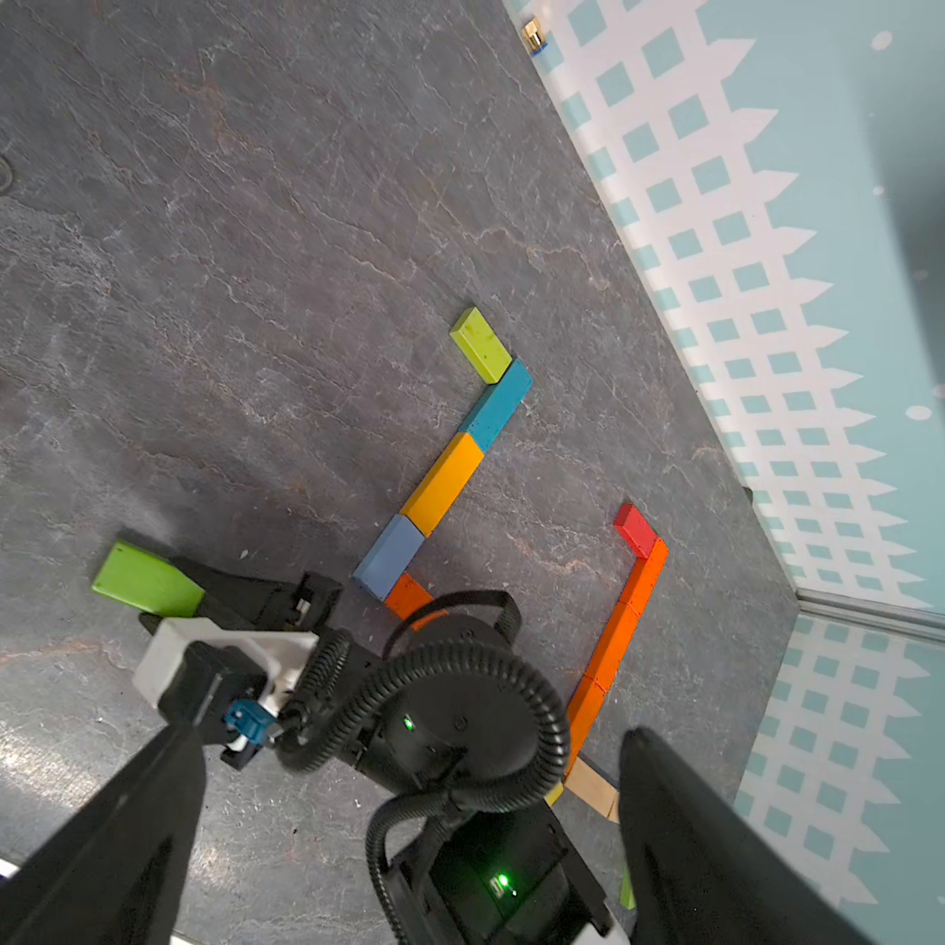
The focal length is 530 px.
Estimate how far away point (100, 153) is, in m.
0.319
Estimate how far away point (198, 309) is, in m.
0.351
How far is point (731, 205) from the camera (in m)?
0.547
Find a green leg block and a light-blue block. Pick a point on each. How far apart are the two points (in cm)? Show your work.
Green leg block: at (140, 579), depth ≈ 31.8 cm
Light-blue block: at (397, 546), depth ≈ 42.3 cm
Gap in the image plane ≈ 15.3 cm
Depth gap = 42.3 - 31.8 = 10.5 cm
Distance = √(gap in the image plane² + depth gap²) = √(15.3² + 10.5²) = 18.6 cm
